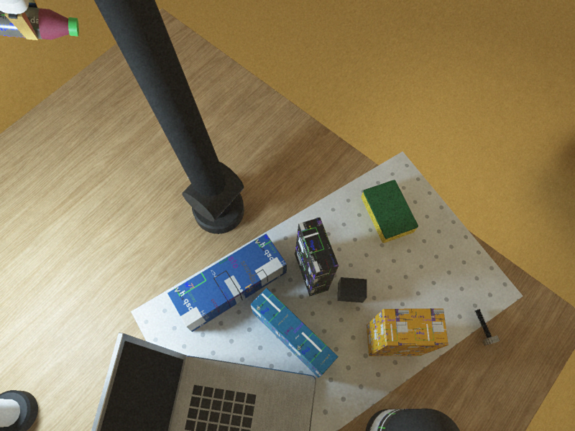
[request] Could you estimate how far the sponge at (389,211) is from the camera?
[1] 1922 millimetres
[2] 468 millimetres
[3] 948 millimetres
[reply] [3]
[request] Distance of the box at (293,332) relative to the sponge at (389,211)?
[1] 161 millimetres
[2] 317 millimetres
[reply] [2]
[request] Give me the direct distance from pixel (424,10) to the block at (352,289).
[1] 1805 millimetres
[2] 1026 millimetres
[reply] [1]
[request] Depth reading at the block at (352,289)?
[1] 1316 millimetres
[2] 876 millimetres
[reply] [2]
[request] What depth would a depth sensor at the camera report for the box at (293,332)?
[1] 803 millimetres
[2] 185 millimetres
[3] 386 millimetres
[4] 89 millimetres
[reply] [1]
